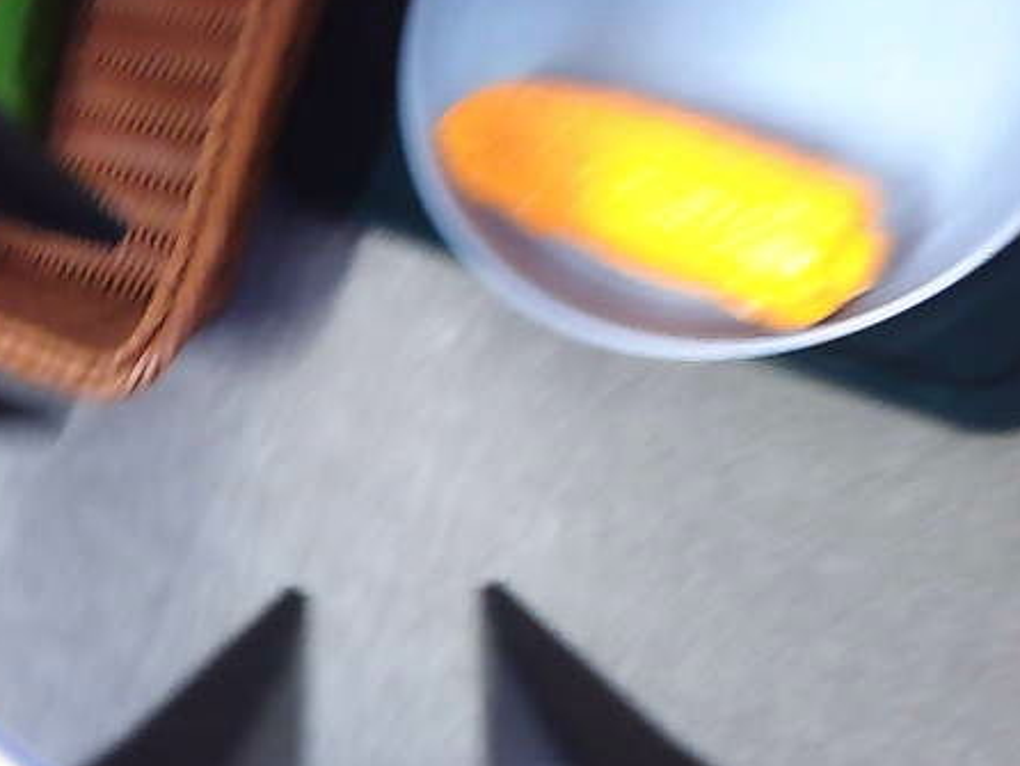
(1) Before grasping, the arm should get the corn into the image centre. Should the camera yaw left or right?
Solution: right
(2) Pushing the corn leftward: does that bring it nearer the image centre?
Solution: yes
